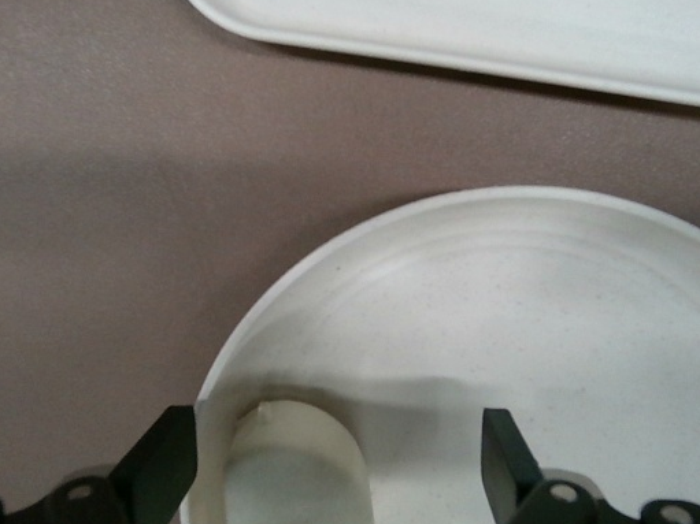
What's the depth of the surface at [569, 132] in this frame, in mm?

~155 mm

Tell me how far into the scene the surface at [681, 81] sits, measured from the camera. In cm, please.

~14.8 cm

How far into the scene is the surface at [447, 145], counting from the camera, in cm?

~15.9 cm

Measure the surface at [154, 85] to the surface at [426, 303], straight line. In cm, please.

~10.7 cm

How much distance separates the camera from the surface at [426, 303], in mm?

~166 mm

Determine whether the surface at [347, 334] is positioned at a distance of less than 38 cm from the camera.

yes

